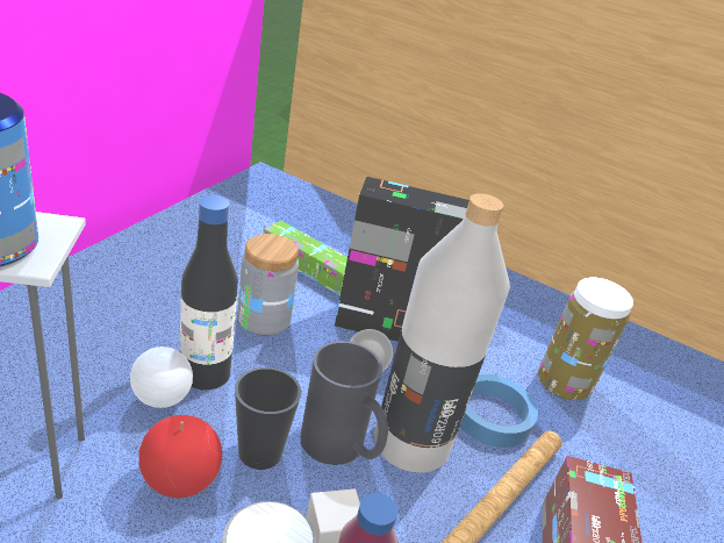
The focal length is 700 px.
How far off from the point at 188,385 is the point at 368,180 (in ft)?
1.072

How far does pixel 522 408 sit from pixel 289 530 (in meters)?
0.353

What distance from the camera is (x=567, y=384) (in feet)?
2.894

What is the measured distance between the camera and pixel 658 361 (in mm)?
1006

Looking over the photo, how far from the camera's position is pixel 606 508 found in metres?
0.657

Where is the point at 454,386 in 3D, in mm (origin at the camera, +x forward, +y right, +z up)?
(690, 91, -113)

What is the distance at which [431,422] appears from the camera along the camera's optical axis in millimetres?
715

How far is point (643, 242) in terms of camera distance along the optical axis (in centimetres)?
112.4

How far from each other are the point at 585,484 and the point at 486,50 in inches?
27.93

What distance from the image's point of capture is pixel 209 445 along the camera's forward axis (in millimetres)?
658

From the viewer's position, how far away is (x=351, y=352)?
0.747m

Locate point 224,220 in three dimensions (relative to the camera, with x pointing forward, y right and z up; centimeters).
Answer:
(70.4, -13.8, 5.1)

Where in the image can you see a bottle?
(209,299)

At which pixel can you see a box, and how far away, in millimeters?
[592,542], 622 millimeters

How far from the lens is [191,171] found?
1.190 metres

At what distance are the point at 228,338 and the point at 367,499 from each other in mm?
300

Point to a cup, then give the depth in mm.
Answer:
(259, 426), 677 mm
